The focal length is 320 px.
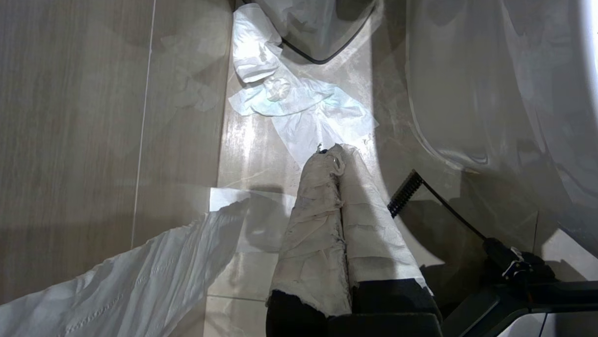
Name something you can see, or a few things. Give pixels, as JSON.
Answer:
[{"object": "plastic sheet", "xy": [111, 289]}]

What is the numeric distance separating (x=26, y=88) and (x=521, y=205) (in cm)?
71.1

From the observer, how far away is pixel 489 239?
0.48 metres

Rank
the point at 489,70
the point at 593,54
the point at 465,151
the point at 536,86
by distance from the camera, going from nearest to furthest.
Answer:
the point at 593,54
the point at 536,86
the point at 489,70
the point at 465,151

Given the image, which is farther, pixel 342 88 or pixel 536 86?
pixel 342 88

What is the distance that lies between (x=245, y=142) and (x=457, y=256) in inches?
17.61

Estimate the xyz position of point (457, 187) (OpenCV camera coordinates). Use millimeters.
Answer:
(297, 36, 588)

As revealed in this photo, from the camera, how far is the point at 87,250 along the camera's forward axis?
0.26 m

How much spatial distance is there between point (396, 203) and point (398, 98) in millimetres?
193

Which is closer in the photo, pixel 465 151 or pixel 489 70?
pixel 489 70

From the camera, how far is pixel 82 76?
0.23m

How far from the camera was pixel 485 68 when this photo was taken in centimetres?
34.4

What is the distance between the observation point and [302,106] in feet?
1.91

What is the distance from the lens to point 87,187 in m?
0.25

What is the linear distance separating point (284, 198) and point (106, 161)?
346 millimetres

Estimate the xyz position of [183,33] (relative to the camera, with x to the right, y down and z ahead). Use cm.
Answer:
(-13.6, -15.8, 38.0)

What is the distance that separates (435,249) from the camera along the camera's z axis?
0.59m

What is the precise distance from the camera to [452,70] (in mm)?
438
